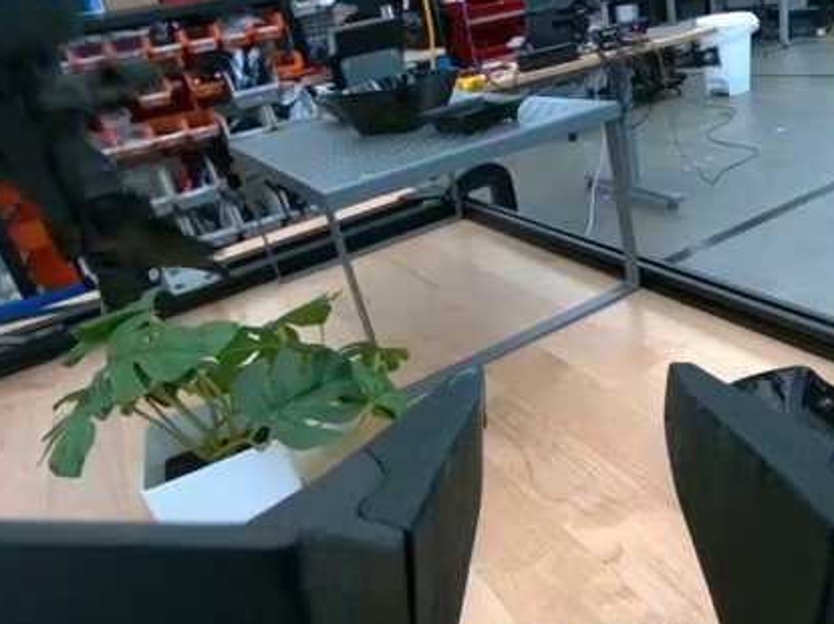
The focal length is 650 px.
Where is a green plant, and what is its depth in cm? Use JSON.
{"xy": [287, 389], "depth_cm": 29.9}
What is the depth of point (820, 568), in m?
0.061
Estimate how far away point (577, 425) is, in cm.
39.1
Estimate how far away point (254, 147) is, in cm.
57.7
